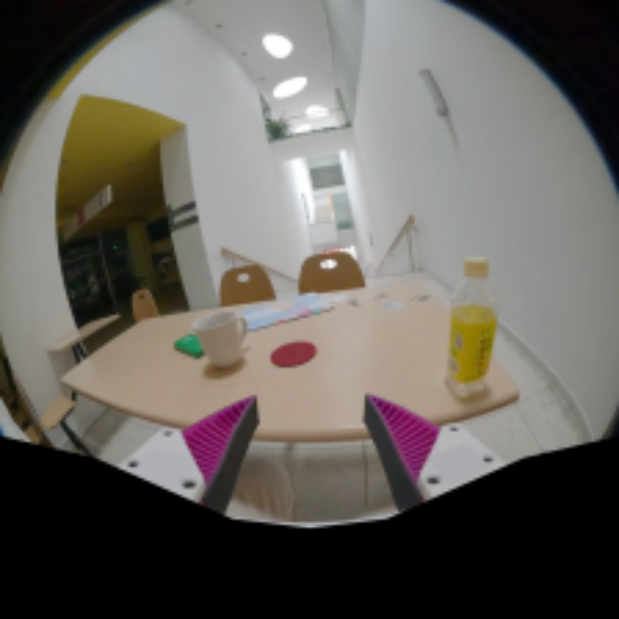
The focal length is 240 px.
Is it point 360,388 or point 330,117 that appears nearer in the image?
point 360,388

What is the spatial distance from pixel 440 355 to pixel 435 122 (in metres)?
2.63

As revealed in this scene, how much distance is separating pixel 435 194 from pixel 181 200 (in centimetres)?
380.7

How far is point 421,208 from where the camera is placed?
2.97 metres

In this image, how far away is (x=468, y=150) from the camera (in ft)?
4.52

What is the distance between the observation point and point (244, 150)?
4328mm

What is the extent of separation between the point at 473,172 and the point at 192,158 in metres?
3.90

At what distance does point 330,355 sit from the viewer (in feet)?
1.42

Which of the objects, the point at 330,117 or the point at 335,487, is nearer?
the point at 335,487

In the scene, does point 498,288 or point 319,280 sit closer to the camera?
point 319,280

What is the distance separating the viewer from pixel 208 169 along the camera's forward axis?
3459 mm

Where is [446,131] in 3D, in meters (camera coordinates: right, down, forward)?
(1.329, -1.729, 1.554)

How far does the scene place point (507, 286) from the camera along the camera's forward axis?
1.49m

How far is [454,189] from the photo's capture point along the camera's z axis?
1.92 meters

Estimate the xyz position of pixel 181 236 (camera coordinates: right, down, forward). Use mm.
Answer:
(-2223, -1249, 3618)

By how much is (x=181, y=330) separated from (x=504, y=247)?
2.17 meters

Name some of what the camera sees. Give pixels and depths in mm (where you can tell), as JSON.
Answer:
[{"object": "wooden table", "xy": [332, 346], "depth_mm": 459}, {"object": "flat red disc", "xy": [294, 355], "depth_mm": 452}, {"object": "white corridor", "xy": [327, 194]}, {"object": "yellow wall", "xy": [117, 153]}, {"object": "white cup", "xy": [219, 338], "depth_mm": 416}]

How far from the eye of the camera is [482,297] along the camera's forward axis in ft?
0.70
